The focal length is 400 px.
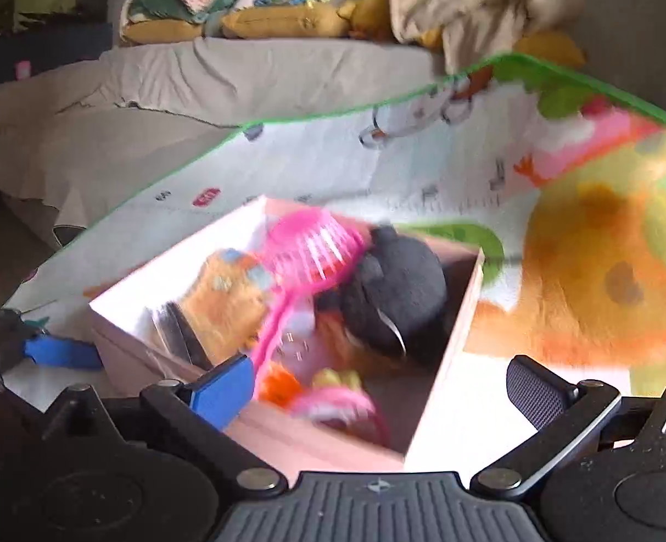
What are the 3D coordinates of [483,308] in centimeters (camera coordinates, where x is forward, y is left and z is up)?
(33.4, -12.9, -3.3)

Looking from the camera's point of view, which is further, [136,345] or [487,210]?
[487,210]

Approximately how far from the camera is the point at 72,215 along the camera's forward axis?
839mm

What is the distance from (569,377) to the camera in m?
0.261

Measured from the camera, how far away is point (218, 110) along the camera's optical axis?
4.126 feet

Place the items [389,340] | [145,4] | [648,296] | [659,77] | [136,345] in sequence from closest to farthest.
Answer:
[136,345] → [389,340] → [648,296] → [659,77] → [145,4]

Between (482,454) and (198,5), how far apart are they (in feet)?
4.990

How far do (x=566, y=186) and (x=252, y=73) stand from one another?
1.073m

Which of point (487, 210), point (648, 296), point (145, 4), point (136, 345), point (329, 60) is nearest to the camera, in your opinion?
point (136, 345)

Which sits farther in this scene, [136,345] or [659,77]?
[659,77]

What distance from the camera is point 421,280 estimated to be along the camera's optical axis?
224 mm

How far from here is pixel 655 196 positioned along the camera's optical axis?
0.274 metres

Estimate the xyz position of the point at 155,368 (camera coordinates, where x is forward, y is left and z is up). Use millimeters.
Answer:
(189, 90, -49)

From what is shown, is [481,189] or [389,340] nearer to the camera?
[389,340]

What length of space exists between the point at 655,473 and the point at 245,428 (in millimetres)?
145

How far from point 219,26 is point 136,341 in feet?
4.618

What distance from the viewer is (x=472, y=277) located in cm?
25.3

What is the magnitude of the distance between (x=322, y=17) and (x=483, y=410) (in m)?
1.109

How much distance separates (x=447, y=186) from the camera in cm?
50.8

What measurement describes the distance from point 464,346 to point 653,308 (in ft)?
0.501

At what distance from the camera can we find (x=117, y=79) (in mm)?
1531

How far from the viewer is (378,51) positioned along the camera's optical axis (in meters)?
0.937

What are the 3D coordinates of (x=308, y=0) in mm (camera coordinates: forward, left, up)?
(1009, 93, 789)
